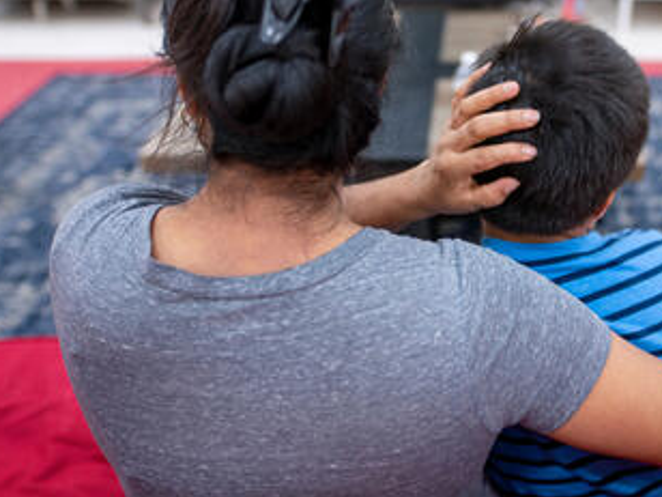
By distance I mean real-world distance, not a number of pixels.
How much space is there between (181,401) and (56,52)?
3.58 meters

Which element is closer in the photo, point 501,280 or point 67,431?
point 501,280

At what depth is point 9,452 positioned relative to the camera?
114 cm

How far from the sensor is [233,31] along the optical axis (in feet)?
1.76

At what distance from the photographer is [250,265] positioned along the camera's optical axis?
59 centimetres

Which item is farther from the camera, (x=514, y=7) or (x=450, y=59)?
(x=514, y=7)

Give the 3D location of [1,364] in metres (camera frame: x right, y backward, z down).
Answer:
(-0.49, -1.29, 0.17)

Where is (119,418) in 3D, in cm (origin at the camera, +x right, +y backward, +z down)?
(-16, -64, 13)

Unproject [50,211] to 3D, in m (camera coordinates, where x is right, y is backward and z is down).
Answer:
(-0.81, -2.50, -0.11)

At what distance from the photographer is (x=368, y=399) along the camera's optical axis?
0.55 meters

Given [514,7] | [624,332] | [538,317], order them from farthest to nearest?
[514,7] > [624,332] > [538,317]

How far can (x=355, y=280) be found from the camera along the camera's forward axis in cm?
55

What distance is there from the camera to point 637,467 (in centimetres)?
78

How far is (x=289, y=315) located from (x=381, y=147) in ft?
3.69

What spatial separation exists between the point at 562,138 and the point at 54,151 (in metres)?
2.41

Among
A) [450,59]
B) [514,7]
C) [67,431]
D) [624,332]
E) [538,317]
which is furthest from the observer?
[514,7]

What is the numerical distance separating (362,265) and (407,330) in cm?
6

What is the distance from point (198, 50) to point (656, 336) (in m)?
0.53

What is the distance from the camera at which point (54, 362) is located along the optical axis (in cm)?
129

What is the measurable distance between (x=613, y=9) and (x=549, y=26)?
3.58m

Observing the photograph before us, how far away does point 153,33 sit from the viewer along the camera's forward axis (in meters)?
4.02

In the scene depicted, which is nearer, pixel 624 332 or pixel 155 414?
pixel 155 414

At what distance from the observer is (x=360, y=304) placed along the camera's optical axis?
542 mm
